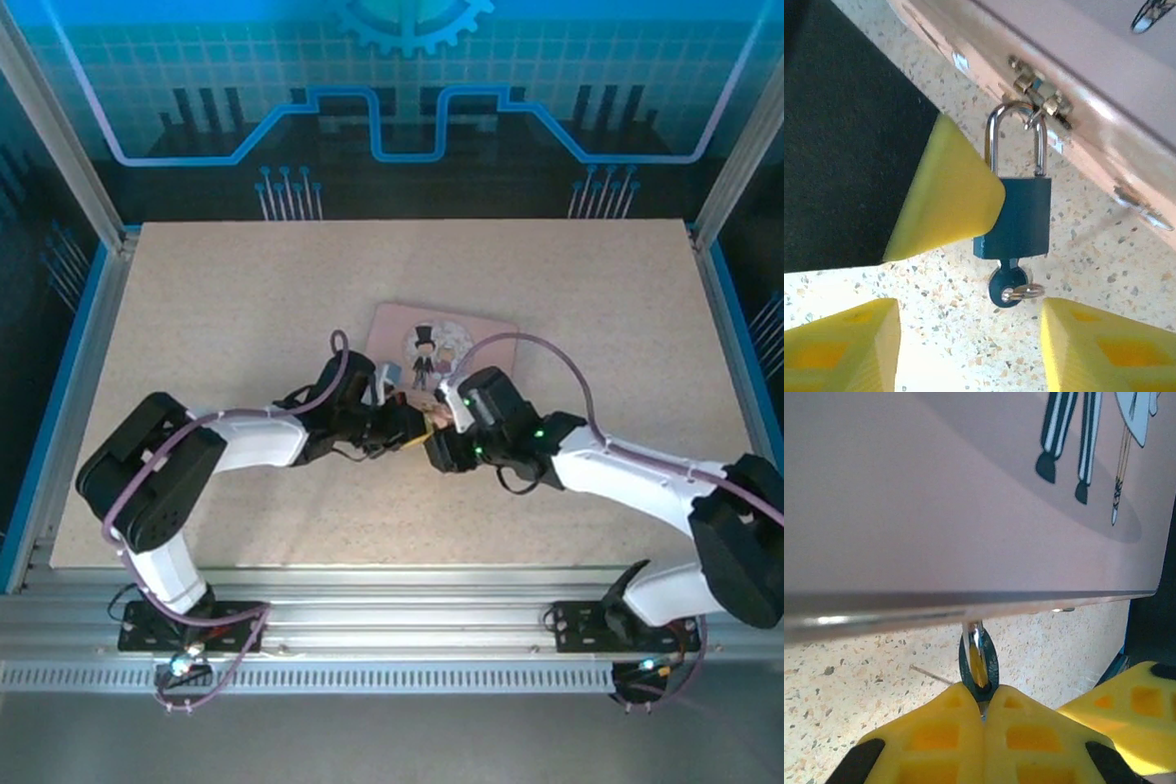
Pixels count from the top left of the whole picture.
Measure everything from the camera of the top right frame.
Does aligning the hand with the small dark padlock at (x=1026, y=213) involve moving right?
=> Yes.
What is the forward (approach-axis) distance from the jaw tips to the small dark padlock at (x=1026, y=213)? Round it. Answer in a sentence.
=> The along-axis distance from the fingertips to the small dark padlock at (x=1026, y=213) works out to 3 cm.
